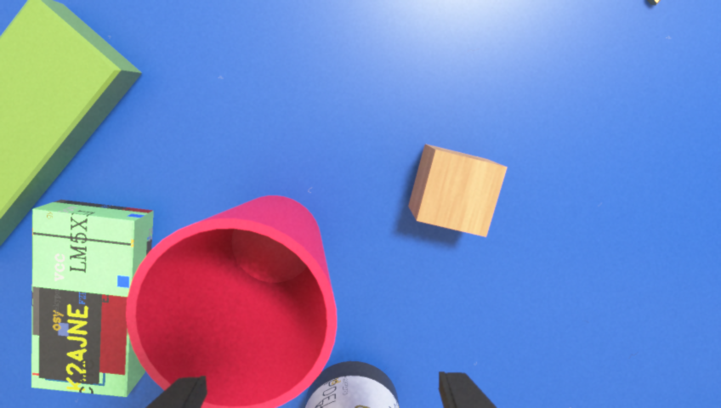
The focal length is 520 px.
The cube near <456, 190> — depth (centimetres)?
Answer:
22.0cm
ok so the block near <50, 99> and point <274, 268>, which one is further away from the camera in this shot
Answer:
Point <274, 268>
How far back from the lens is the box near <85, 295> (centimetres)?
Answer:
23.2cm
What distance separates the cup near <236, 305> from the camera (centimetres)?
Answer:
22.5cm
